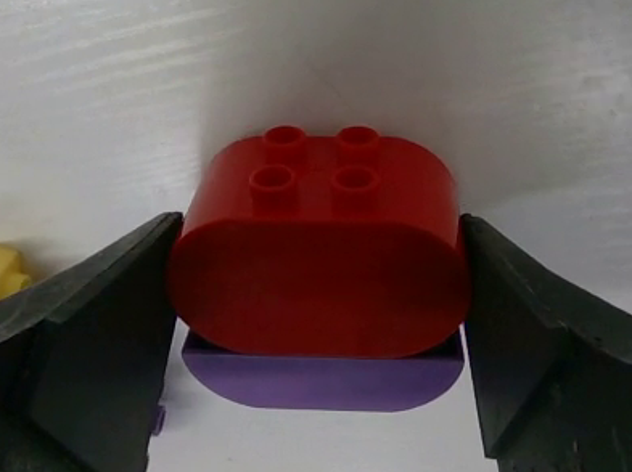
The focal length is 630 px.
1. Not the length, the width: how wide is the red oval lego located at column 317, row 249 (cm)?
5.3 cm
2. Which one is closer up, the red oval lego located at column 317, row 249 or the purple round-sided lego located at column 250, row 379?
the red oval lego
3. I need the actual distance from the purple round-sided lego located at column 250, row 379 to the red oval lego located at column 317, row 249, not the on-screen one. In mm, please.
43 mm
